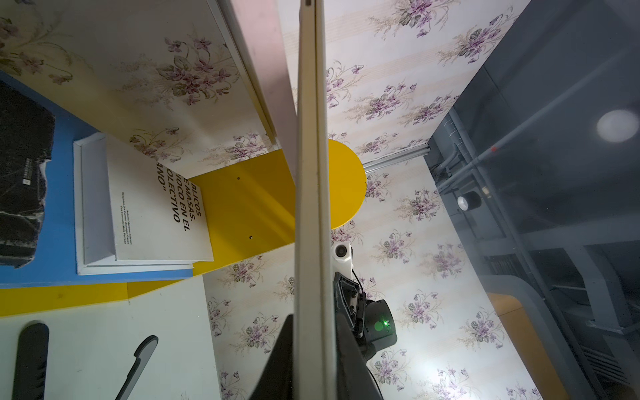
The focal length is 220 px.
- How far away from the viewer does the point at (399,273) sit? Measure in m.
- roughly 0.848 metres
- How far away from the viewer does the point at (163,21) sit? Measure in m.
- roughly 0.282 metres
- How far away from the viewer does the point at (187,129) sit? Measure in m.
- roughly 0.455 metres
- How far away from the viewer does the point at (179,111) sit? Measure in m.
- roughly 0.412 metres
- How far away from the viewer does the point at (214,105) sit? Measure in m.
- roughly 0.428 metres
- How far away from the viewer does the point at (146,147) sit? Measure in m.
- roughly 0.458 metres
